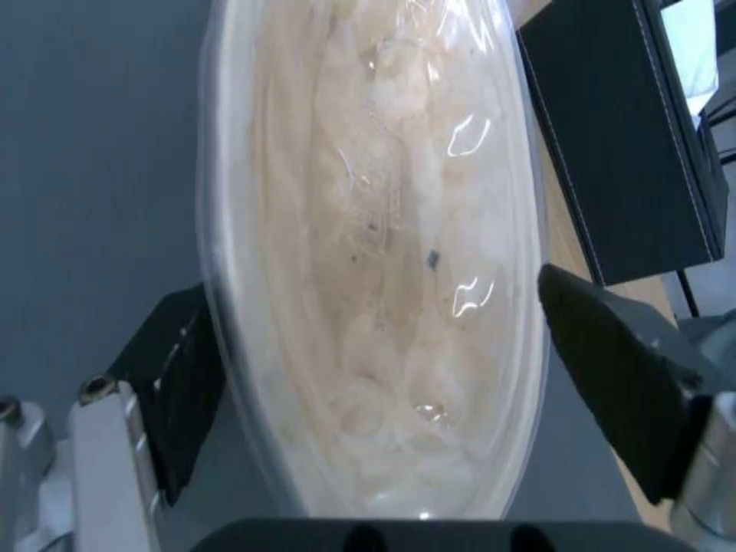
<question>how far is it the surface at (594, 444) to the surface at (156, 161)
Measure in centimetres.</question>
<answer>33.0 centimetres</answer>
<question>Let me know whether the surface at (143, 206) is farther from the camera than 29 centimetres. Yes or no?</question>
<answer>no</answer>
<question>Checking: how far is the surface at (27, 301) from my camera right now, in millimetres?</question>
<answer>108 millimetres</answer>
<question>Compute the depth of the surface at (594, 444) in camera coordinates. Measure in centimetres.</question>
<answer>29.3 centimetres</answer>
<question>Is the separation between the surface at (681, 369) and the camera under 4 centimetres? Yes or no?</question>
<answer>no</answer>
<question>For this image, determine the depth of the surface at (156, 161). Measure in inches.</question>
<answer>5.3 inches</answer>
